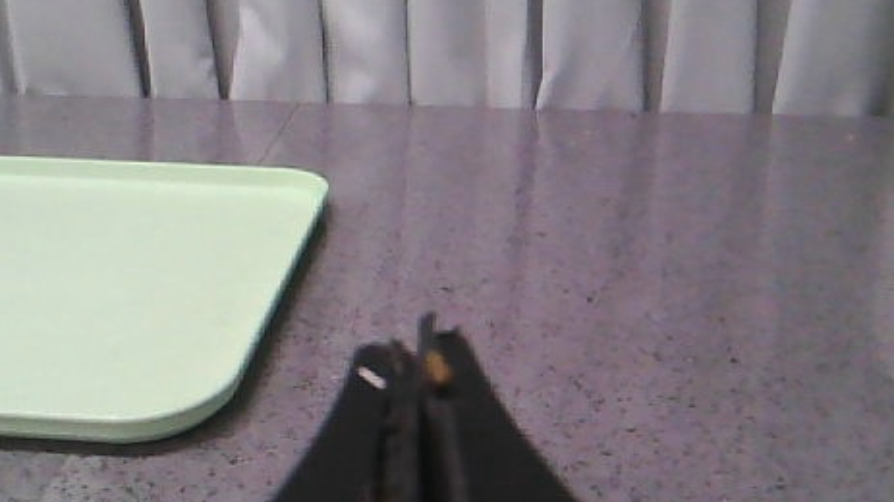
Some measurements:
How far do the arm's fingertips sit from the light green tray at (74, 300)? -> approx. 32.7 centimetres
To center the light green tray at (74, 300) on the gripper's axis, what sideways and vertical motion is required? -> left by 14.3 centimetres, down by 13.2 centimetres
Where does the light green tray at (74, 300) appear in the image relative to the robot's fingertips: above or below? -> above
